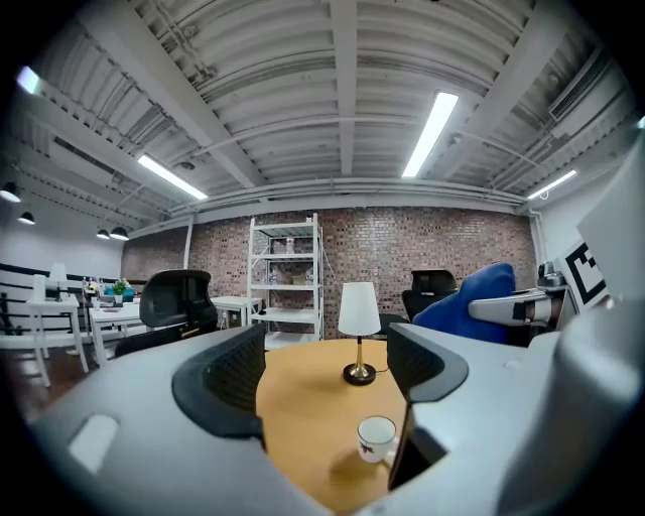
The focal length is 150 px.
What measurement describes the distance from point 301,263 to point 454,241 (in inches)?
110.62

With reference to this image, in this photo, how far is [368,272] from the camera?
94.72 inches

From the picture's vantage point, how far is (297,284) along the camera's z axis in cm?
203.5

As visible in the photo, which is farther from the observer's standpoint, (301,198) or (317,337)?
(301,198)

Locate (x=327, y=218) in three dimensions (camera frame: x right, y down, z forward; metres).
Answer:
(0.044, -0.618, 2.619)

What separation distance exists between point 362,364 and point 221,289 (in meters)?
3.017

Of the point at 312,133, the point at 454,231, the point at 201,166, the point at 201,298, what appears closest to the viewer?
the point at 201,298

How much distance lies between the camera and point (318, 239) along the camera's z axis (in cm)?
241.1

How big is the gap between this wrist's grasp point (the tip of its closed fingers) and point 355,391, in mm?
525

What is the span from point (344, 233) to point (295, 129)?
169.5cm

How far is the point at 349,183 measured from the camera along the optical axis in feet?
7.200

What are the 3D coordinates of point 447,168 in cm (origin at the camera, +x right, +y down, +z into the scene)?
(193.0, -132.6, 180.8)

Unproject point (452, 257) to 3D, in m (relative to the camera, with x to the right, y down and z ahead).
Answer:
(2.306, 0.075, 2.283)

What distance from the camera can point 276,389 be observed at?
0.413 meters

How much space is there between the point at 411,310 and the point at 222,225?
3447mm

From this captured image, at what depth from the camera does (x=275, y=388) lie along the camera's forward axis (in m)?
0.419

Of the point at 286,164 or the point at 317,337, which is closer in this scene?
the point at 317,337

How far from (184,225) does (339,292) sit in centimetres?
374.0

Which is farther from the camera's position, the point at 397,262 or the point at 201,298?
the point at 397,262

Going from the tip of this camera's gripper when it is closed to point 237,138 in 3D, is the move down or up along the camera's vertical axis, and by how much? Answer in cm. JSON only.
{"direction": "up", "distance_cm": 125.7}

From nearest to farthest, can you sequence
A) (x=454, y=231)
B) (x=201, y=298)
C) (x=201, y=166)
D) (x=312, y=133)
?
(x=201, y=298) → (x=312, y=133) → (x=201, y=166) → (x=454, y=231)

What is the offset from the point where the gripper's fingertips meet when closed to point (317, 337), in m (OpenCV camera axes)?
(-0.091, 1.007, 1.667)

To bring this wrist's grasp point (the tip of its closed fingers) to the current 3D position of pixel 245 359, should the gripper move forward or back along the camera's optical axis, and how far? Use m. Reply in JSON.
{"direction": "back", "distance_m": 0.027}

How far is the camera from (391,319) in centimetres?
116.6

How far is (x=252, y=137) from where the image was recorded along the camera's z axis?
1.612 metres

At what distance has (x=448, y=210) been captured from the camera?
2411mm

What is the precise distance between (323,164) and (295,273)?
1832mm
